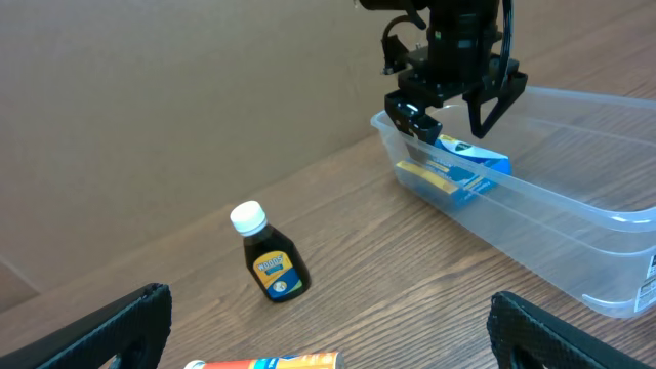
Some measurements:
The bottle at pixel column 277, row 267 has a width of 4.8 cm.
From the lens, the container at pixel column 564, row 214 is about 20.3 cm away.
